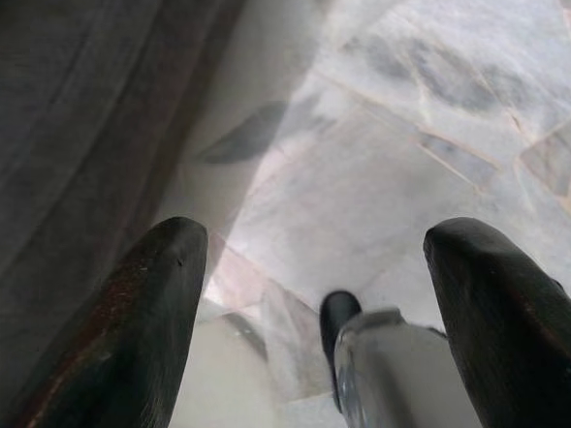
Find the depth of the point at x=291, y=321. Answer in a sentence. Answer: That's 0.635 meters.
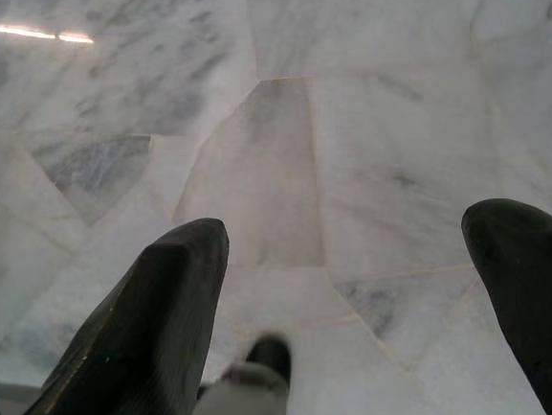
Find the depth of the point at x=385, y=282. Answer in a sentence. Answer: That's 0.637 meters.
